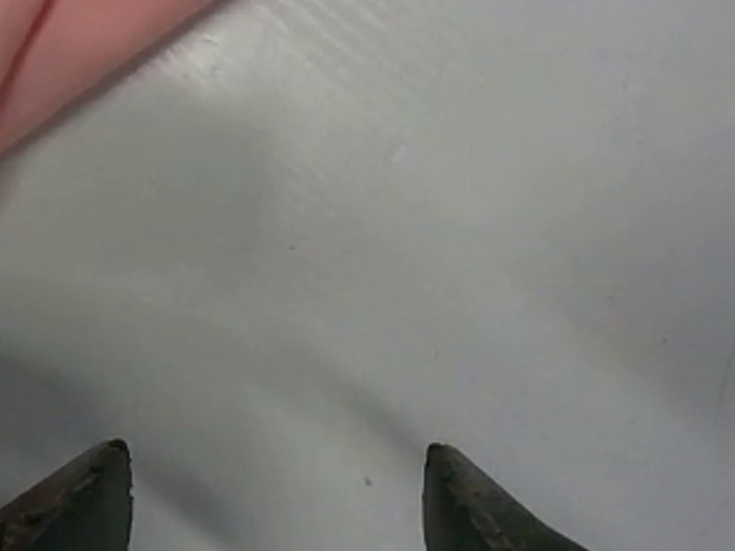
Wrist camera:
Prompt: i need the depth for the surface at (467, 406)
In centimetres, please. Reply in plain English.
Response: The camera is separated from the surface at (467, 406) by 26.9 centimetres.

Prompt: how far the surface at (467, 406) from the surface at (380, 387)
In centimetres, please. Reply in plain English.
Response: A straight line from the surface at (467, 406) to the surface at (380, 387) would be 2.6 centimetres long.

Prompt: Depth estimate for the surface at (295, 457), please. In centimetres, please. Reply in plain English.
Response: The surface at (295, 457) appears at a camera distance of 28.5 centimetres.

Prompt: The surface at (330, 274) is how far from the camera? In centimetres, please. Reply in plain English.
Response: The surface at (330, 274) appears at a camera distance of 26.8 centimetres.

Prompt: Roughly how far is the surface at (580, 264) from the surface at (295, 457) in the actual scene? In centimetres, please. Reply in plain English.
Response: From the surface at (580, 264) to the surface at (295, 457) it is 10.4 centimetres.

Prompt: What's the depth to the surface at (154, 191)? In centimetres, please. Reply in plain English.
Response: The z-distance from the camera to the surface at (154, 191) is 27.3 centimetres.

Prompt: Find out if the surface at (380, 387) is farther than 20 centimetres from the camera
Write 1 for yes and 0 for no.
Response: 1

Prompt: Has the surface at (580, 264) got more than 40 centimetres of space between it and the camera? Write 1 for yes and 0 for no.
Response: 0

